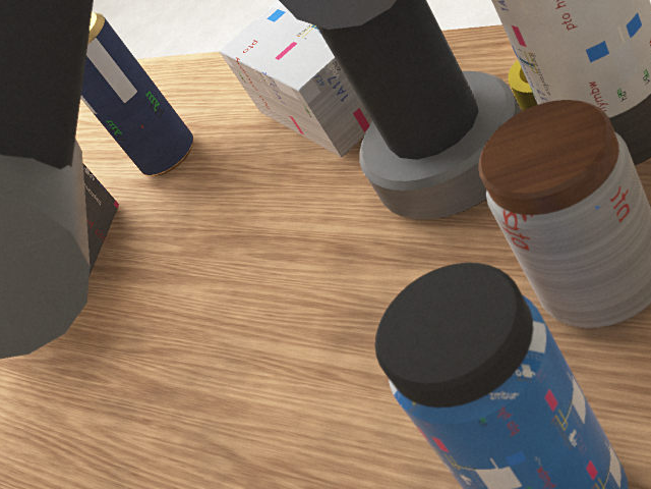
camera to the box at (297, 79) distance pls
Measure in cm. 68.8
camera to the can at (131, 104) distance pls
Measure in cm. 77.2
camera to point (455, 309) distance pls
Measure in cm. 37.7
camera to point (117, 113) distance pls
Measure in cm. 77.3
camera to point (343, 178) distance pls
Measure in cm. 70.2
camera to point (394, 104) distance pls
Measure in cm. 58.9
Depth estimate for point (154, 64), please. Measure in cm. 96.5
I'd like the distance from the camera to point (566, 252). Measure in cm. 47.2
